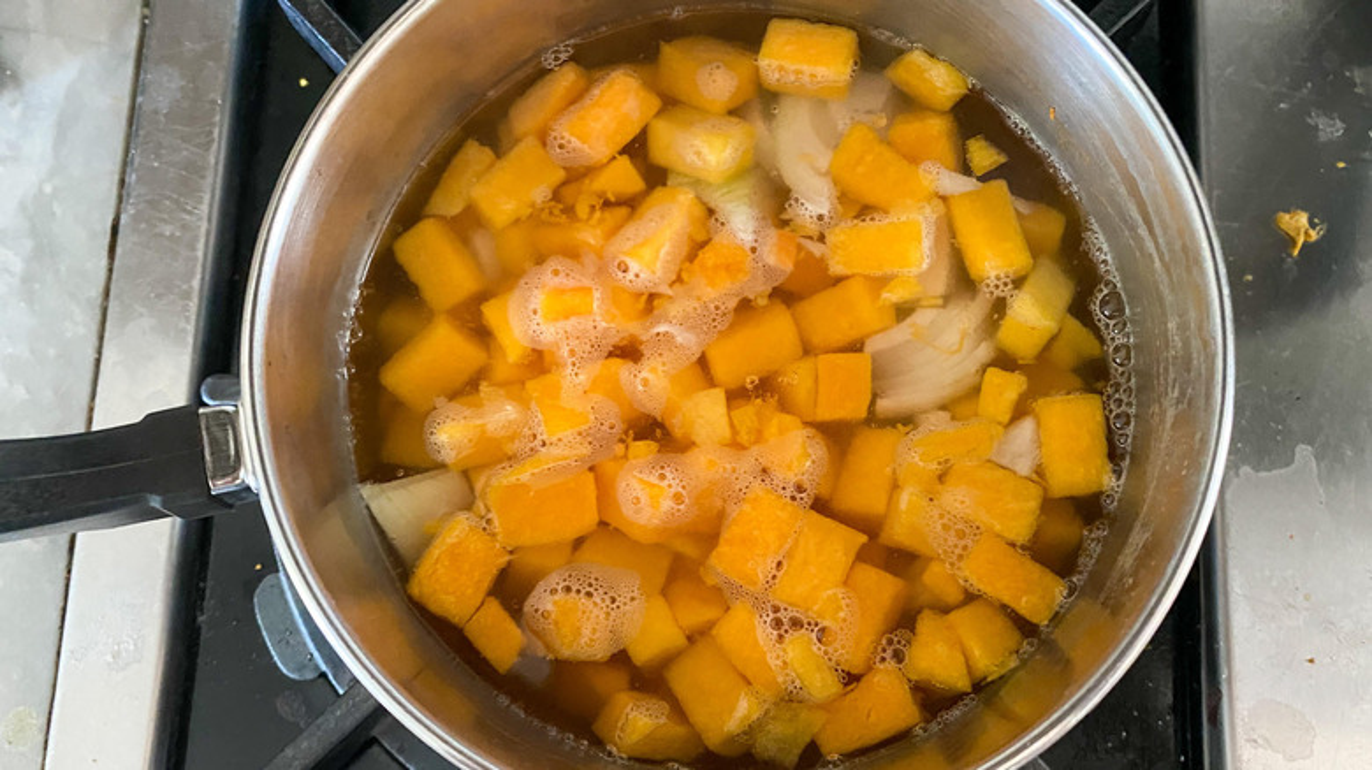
the orange squash cube at (715, 697) camera depth:
36.7 centimeters.
distance between pixel (1163, 30) and the orange squash cube at (715, 697):
21.9 centimeters.
distance from camera to pixel (876, 466):
37.7 centimeters.
lens-to-pixel (827, 25) distance:
41.7 centimeters.
depth of pixel (1263, 81):
40.5 centimeters.
pixel (1163, 30) depth:
40.5 centimeters.
